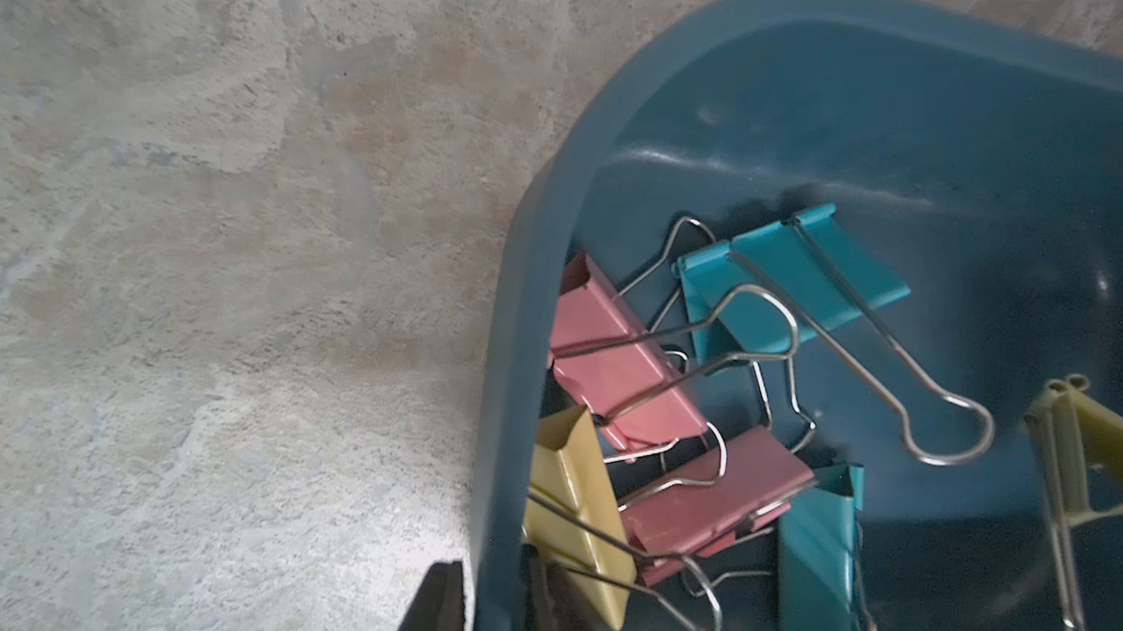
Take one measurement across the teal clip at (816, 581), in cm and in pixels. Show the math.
Real span ≈ 2.4 cm
Edge pixels: (779, 584), (861, 578)
Span in the image = √((861 - 779)² + (584 - 578)²) = 82 px
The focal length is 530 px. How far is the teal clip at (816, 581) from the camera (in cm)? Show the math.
Depth = focal length · real span / span in the image = 530 · 2.4 / 82 = 15.5 cm
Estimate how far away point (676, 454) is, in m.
0.150
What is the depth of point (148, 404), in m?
0.124
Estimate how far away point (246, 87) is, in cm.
12.0
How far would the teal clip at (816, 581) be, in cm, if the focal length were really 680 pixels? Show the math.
Depth = focal length · real span / span in the image = 680 · 2.4 / 82 = 19.9 cm
